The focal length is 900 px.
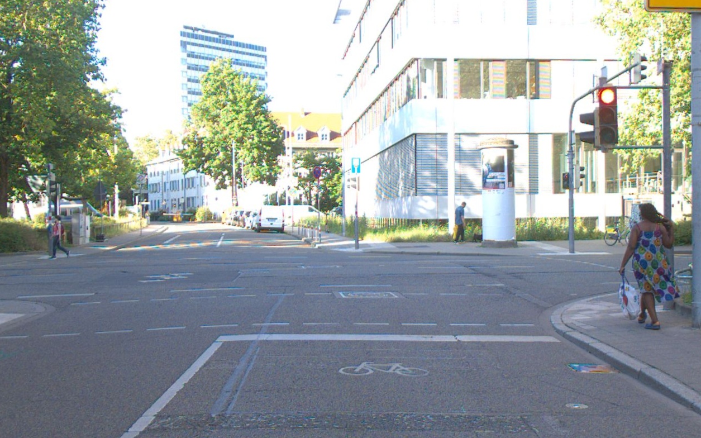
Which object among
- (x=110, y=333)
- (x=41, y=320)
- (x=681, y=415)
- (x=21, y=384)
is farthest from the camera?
(x=41, y=320)

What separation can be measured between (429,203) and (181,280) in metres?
27.2

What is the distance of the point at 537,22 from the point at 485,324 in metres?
37.8

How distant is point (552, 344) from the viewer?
10.9 metres

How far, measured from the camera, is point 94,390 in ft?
27.4

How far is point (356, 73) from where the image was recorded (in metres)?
77.8

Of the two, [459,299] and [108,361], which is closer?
[108,361]

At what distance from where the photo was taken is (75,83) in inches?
1456

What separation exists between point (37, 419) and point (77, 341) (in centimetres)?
480

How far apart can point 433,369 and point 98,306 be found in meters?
8.63

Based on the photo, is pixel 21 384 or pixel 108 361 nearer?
pixel 21 384

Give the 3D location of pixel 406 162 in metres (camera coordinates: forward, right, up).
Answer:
(50.51, 3.14, 3.01)

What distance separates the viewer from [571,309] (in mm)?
14344

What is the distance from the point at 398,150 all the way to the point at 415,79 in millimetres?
6901

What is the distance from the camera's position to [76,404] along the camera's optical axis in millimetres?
7741

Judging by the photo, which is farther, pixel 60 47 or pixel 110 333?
pixel 60 47

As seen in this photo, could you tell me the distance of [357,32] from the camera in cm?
7834

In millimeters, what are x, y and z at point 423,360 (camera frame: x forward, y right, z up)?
(9602, 775, -1437)

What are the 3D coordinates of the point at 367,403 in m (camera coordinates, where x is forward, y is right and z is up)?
(7.50, 0.14, -1.46)

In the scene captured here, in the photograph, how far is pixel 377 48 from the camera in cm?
6364

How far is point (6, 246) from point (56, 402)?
99.3 ft

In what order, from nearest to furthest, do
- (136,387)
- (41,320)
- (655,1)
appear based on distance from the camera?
(136,387) → (655,1) → (41,320)

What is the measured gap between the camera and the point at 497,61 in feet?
156
